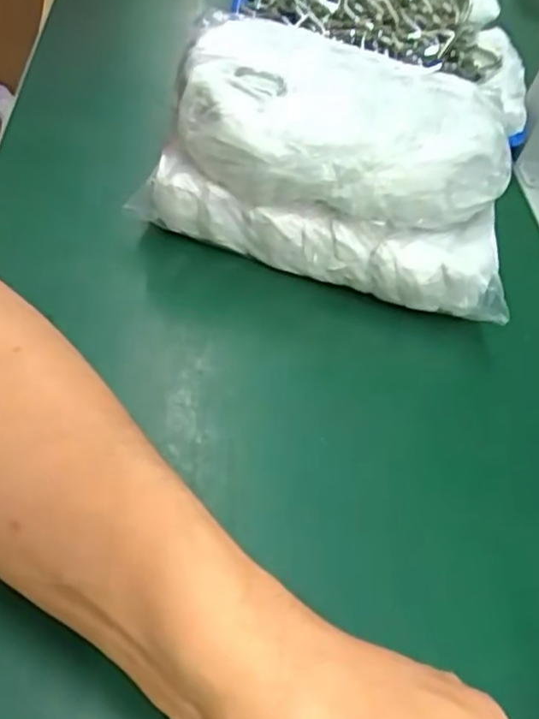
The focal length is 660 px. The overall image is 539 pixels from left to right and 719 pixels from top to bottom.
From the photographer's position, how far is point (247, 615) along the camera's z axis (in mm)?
187

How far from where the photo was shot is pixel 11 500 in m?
0.21

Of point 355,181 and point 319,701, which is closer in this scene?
point 319,701

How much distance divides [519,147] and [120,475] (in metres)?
0.46

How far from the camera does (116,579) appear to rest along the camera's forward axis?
0.647 ft

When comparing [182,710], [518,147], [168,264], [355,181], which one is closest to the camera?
[182,710]

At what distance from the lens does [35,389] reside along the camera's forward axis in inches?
9.05

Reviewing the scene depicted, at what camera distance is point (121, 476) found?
0.689 feet

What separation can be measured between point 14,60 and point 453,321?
2.284 ft

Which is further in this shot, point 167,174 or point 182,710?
point 167,174

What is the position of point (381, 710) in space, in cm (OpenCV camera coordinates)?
(3.0, 9.3, 17.2)

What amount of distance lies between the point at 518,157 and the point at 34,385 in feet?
1.49

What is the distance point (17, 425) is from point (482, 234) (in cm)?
29.2

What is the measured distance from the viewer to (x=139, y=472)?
0.21 m

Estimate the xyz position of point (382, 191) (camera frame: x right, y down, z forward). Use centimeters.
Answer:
(6.2, -9.2, 36.8)

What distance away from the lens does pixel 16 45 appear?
81.6cm

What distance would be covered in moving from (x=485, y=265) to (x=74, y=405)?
0.26 metres

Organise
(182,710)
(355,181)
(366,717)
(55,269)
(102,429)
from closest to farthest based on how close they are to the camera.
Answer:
(366,717) < (182,710) < (102,429) < (355,181) < (55,269)

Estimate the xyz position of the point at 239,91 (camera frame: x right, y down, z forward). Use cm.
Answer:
(-1.6, -14.9, 37.3)

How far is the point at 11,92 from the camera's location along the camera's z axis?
869mm

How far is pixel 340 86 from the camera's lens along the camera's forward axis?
1.321ft

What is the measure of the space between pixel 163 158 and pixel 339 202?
109 mm

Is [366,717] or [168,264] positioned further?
[168,264]
